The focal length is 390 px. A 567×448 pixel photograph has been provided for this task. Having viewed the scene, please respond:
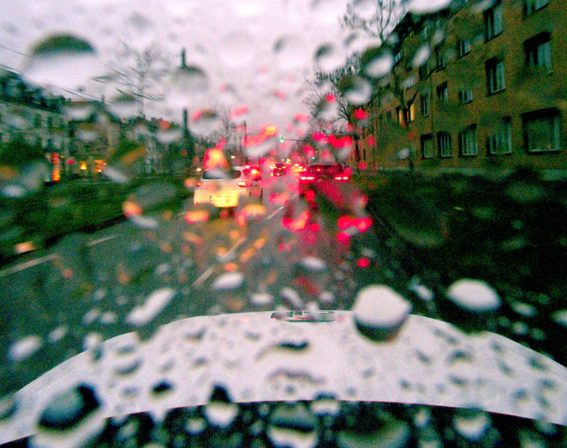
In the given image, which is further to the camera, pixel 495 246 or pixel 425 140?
pixel 425 140

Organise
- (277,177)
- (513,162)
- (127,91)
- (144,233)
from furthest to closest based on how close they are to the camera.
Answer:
(513,162), (127,91), (277,177), (144,233)

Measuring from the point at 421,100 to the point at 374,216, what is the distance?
26302 millimetres

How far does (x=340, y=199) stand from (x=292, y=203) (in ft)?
5.27

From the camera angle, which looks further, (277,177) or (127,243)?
(277,177)

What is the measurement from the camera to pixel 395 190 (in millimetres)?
16589

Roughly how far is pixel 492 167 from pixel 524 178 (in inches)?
138

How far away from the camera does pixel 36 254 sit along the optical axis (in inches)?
294

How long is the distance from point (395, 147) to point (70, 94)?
106 ft

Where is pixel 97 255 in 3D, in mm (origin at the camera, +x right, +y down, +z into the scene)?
(-3211, 495, 7068)

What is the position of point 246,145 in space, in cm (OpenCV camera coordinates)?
(-109, -232, 1141)

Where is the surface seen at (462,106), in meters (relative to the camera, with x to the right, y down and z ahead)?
(12.14, -7.82, 25.29)

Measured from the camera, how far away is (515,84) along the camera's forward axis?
62.9ft

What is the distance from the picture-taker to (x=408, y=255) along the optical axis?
6.29 meters

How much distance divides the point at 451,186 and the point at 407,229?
9.59m

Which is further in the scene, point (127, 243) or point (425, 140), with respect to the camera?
point (425, 140)

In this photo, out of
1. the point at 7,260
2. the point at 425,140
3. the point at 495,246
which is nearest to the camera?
the point at 495,246

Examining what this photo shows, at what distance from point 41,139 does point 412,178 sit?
63726mm

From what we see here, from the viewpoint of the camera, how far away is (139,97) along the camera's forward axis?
17.1m

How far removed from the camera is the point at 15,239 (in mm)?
7998

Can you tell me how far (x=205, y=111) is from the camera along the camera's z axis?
29.8 m

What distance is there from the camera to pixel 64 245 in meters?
8.24

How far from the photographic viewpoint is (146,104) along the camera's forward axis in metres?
17.4
